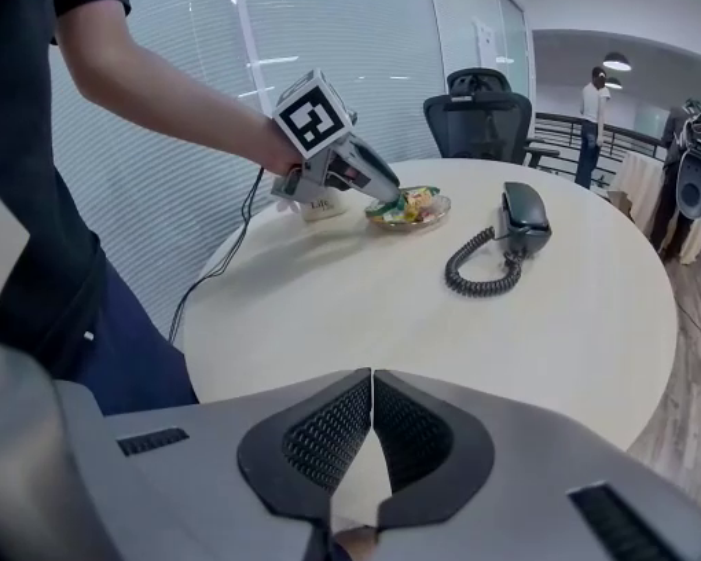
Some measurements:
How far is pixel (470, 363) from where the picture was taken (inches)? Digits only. 6
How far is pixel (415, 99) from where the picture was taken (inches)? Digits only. 34
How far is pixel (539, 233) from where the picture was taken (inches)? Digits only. 7
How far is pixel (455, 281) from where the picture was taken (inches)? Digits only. 8
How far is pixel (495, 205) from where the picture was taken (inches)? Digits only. 13
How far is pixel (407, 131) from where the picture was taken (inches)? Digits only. 37
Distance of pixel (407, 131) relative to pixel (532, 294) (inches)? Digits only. 44
